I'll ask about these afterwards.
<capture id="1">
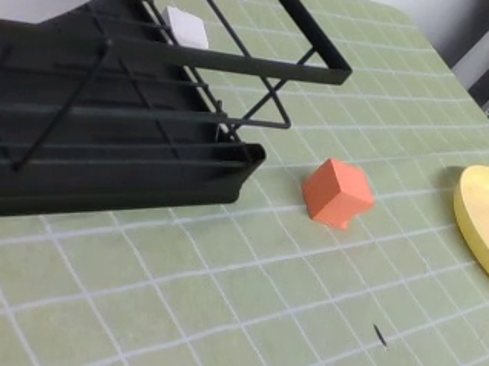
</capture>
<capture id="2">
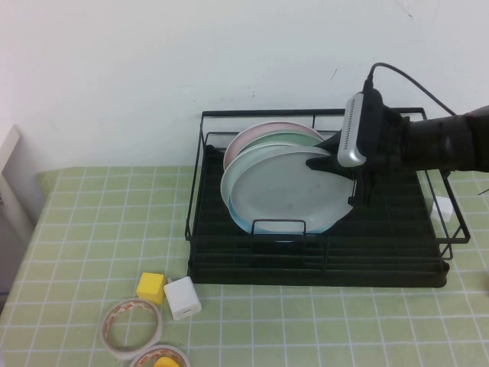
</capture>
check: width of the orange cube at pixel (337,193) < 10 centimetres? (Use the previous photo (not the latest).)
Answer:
Yes.
